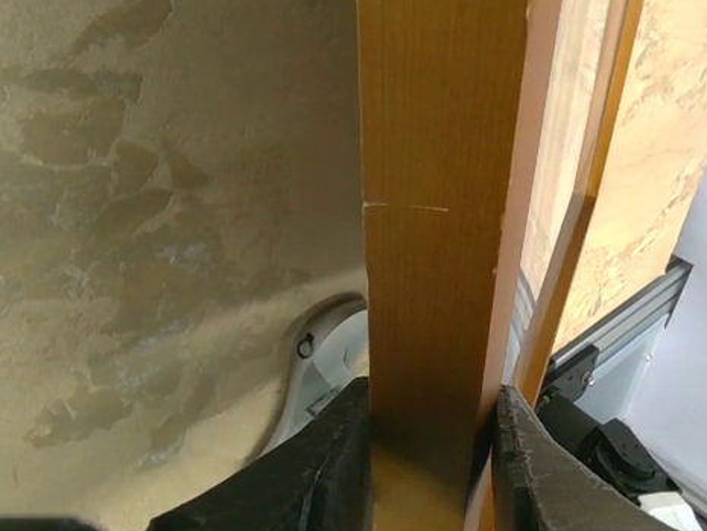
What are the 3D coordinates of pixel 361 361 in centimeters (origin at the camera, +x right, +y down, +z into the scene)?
(0.5, 5.1, 35.3)

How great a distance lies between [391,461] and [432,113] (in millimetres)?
71

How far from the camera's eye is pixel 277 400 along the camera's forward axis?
347mm

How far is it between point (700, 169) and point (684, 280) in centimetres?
19.0

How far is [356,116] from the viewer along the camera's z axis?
0.28 m

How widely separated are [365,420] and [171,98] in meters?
0.15

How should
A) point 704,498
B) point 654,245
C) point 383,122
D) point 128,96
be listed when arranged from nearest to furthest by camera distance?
point 383,122
point 128,96
point 654,245
point 704,498

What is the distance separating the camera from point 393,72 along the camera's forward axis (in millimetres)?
85

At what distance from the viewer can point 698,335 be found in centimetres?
74.9

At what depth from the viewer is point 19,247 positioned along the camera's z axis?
0.736 feet

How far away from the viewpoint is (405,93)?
8.6cm

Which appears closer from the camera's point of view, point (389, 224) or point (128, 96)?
point (389, 224)

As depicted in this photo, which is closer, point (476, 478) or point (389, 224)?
point (389, 224)

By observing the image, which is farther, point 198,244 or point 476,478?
point 198,244

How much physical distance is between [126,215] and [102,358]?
0.196ft

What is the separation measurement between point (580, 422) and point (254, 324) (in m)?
0.36

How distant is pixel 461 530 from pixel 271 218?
0.18 metres

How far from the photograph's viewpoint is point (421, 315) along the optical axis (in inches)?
4.10

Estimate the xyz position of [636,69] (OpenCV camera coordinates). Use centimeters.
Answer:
(19.1, -13.4, 41.9)

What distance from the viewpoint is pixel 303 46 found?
9.91 inches

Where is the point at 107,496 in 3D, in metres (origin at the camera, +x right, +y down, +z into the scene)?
(-0.105, 0.101, 0.302)

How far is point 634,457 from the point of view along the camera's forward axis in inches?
19.97

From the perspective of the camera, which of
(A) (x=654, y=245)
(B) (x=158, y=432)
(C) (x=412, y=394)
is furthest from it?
(A) (x=654, y=245)
